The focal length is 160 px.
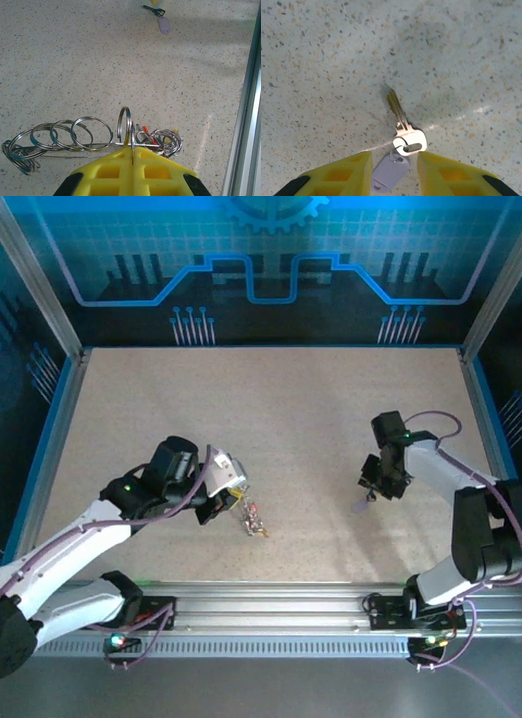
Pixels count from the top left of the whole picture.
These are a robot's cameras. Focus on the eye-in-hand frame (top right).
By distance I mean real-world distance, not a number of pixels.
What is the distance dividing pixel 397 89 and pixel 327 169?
64 mm

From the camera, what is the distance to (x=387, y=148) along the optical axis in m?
0.128

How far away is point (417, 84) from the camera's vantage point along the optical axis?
0.351ft

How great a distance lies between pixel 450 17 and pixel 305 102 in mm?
118

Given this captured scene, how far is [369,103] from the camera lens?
0.384ft

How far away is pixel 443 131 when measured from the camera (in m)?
0.115

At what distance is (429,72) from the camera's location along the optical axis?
0.103 metres

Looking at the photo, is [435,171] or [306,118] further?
[306,118]

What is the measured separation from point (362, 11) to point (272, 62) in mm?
79

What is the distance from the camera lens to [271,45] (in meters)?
0.113

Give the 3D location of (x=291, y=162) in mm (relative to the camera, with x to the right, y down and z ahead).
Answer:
(-96, 60, 150)

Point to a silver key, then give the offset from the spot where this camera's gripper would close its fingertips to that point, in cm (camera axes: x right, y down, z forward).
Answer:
[404, 127], offset (0.8, -1.4, 2.5)

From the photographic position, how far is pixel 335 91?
0.386ft

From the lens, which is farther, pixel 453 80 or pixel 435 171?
pixel 453 80

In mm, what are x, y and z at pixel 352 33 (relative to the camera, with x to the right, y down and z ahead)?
(-25, -42, 102)

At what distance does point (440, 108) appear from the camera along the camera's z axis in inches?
4.32

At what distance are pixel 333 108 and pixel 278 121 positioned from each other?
0.055 m
